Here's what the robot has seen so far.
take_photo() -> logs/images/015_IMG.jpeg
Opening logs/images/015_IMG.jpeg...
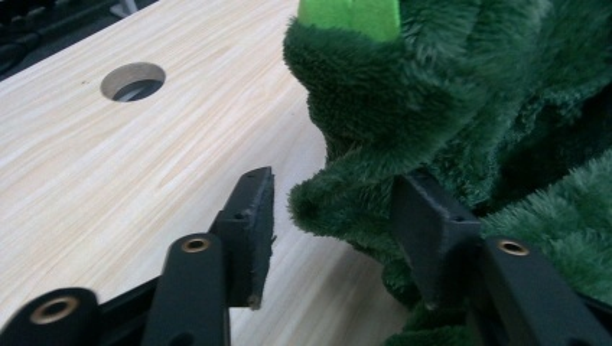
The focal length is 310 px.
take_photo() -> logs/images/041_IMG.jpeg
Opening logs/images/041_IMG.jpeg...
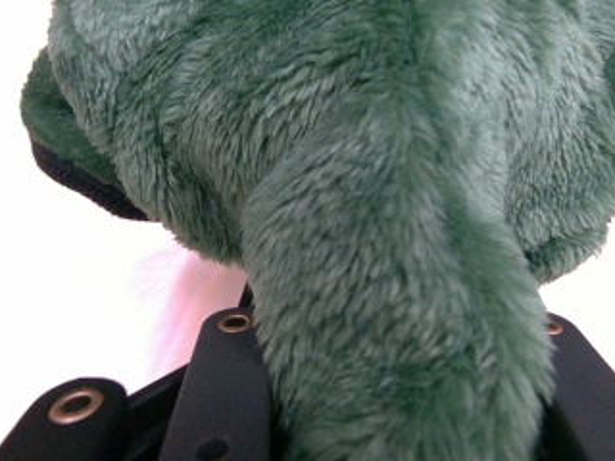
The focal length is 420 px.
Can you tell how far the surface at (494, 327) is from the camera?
5.8 centimetres
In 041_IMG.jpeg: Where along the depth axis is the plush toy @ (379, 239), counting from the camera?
6.1 centimetres
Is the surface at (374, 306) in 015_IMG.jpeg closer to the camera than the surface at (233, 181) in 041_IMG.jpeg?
no
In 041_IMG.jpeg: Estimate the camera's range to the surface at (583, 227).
8.7 centimetres
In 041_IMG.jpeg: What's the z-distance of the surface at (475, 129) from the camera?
6.5 centimetres
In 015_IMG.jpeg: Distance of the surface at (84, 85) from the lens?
25.0 centimetres
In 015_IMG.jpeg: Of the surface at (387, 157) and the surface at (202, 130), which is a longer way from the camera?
the surface at (202, 130)
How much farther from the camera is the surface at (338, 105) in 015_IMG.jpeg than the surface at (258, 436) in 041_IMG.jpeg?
3.9 centimetres
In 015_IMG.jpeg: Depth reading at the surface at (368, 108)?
9.1 centimetres
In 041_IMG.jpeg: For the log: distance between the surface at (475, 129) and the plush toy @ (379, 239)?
2.4 centimetres
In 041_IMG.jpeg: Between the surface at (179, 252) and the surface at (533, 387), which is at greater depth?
the surface at (179, 252)
